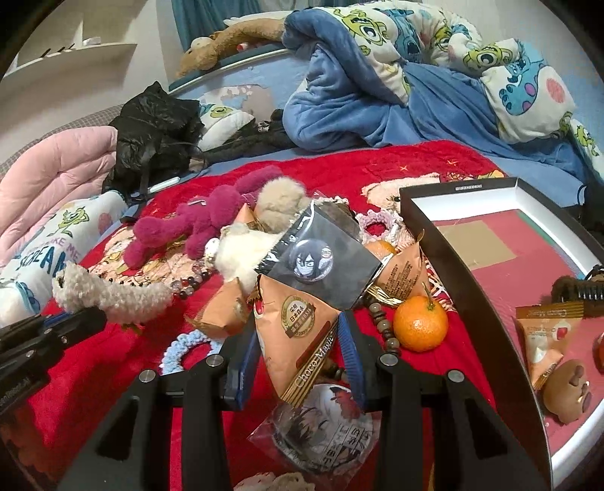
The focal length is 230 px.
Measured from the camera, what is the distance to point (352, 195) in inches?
13.52

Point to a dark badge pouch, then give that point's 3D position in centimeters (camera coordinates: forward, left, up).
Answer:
(324, 257), at (16.0, -1.6, -0.1)

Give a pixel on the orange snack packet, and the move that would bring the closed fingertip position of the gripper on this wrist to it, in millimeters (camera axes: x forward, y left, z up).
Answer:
[294,328], offset (-32, 4, 5)

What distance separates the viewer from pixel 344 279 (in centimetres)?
16.1

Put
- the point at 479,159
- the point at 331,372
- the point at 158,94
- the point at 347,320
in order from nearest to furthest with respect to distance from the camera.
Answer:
1. the point at 347,320
2. the point at 331,372
3. the point at 479,159
4. the point at 158,94

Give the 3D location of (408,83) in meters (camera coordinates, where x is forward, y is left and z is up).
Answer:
(0.526, -0.342, 0.546)

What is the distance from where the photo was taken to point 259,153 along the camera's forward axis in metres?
0.803

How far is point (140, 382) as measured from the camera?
0.058 metres

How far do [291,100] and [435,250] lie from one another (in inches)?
28.05

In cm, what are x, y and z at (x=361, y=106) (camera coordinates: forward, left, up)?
(58.6, -18.4, 45.6)

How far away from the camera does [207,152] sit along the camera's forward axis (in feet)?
2.850

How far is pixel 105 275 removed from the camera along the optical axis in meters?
0.292

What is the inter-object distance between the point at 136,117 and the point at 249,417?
1.182 meters

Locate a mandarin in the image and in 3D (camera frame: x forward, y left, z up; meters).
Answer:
(420,325), at (0.127, -0.075, -0.043)

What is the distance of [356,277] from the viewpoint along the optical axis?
16.2cm

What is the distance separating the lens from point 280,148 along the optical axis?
2.596 feet

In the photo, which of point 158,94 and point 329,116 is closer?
point 329,116

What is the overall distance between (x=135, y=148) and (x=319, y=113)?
710 mm

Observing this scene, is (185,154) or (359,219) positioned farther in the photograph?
(185,154)

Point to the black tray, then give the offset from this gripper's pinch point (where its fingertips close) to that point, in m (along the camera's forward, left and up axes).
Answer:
[445,250], offset (0.027, -0.112, 0.041)

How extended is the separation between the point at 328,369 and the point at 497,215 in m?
0.272
